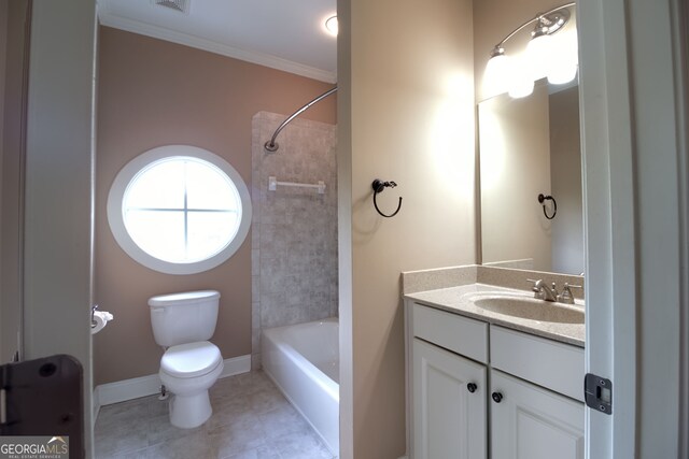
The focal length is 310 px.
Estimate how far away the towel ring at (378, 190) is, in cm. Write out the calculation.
Edge pixels: (386, 180), (386, 218)
Real size ≈ 17.9 cm
Apparent size = 218 - 180 = 38 px
Distance = focal length · real size / apparent size = 310 · 17.9 / 38 = 146.0 cm
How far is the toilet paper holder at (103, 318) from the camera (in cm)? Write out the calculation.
Edge pixels: (95, 304), (95, 334)
Real size ≈ 14.5 cm
Apparent size = 334 - 304 = 30 px
Distance = focal length · real size / apparent size = 310 · 14.5 / 30 = 149.8 cm
